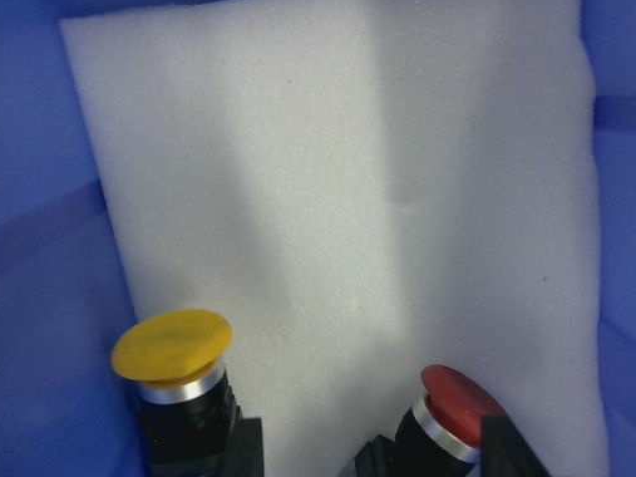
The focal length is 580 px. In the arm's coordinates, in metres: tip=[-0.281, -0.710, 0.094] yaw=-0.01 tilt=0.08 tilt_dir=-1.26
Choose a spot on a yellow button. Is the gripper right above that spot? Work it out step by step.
Yellow button: at (167, 348)
Spot straight below the gripper: (354, 354)
Error right in the image ~ -0.062 m
Error up in the image ~ 0.018 m
Image right, in the arm's axes = (cos(yaw), sin(yaw)) = (cos(-0.01), sin(-0.01)) = (1.000, -0.010)
Image up, in the arm's axes = (-sin(yaw), cos(yaw)) = (0.010, 1.000)
Move = error right * image right + error up * image up = -0.062 * (1.000, -0.010) + 0.018 * (0.010, 1.000) = (-0.062, 0.019) m
New position = tip + move = (-0.281, -0.710) + (-0.062, 0.019) = (-0.343, -0.691) m
Distance to move = sqrt((-0.062)**2 + 0.019**2) = 0.065 m
Lined up (within 0.02 m)? 0.065 >= 0.02, so no
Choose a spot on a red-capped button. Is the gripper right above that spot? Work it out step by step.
Red-capped button: at (457, 402)
Spot straight below the gripper: (354, 354)
Error right in the image ~ 0.033 m
Error up in the image ~ -0.008 m
Image right, in the arm's axes = (cos(yaw), sin(yaw)) = (cos(-0.01), sin(-0.01)) = (1.000, -0.010)
Image up, in the arm's axes = (-sin(yaw), cos(yaw)) = (0.010, 1.000)
Move = error right * image right + error up * image up = 0.033 * (1.000, -0.010) + (-0.008) * (0.010, 1.000) = (0.033, -0.008) m
New position = tip + move = (-0.281, -0.710) + (0.033, -0.008) = (-0.248, -0.718) m
Distance to move = sqrt(0.033**2 + (-0.008)**2) = 0.034 m
Lined up (within 0.02 m)? 0.034 >= 0.02, so no
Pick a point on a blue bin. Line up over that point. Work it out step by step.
Blue bin: at (30, 446)
Spot straight below the gripper: (354, 354)
Error right in the image ~ -0.084 m
Error up in the image ~ 0.012 m (as if seen from straight overhead; perspective puts the point's pixel below the landing spot)
Image right, in the arm's axes = (cos(yaw), sin(yaw)) = (cos(-0.01), sin(-0.01)) = (1.000, -0.010)
Image up, in the arm's axes = (-sin(yaw), cos(yaw)) = (0.010, 1.000)
Move = error right * image right + error up * image up = -0.084 * (1.000, -0.010) + 0.012 * (0.010, 1.000) = (-0.084, 0.013) m
New position = tip + move = (-0.281, -0.710) + (-0.084, 0.013) = (-0.365, -0.697) m
Distance to move = sqrt((-0.084)**2 + 0.013**2) = 0.085 m
Lined up already (within 0.02 m)? 0.085 >= 0.02, so no
